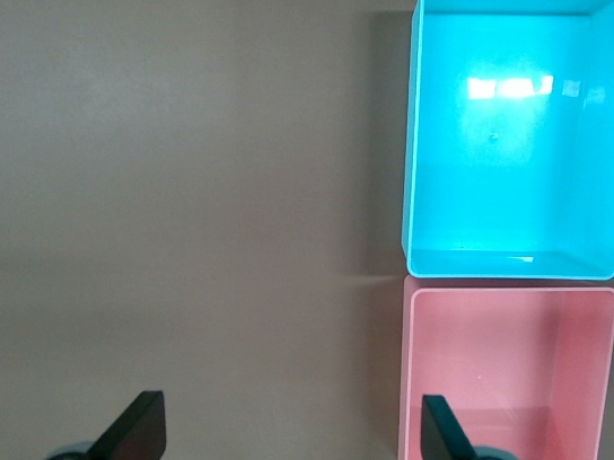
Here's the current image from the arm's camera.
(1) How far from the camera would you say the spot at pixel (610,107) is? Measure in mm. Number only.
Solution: 492
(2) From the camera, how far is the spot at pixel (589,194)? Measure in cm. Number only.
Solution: 52.3
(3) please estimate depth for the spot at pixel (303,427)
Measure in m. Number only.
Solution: 0.637
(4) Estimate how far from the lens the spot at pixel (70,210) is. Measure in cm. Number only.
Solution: 60.1
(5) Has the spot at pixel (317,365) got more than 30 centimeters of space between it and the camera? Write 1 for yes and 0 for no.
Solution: 1
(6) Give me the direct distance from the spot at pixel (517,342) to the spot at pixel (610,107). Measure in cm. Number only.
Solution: 32.5
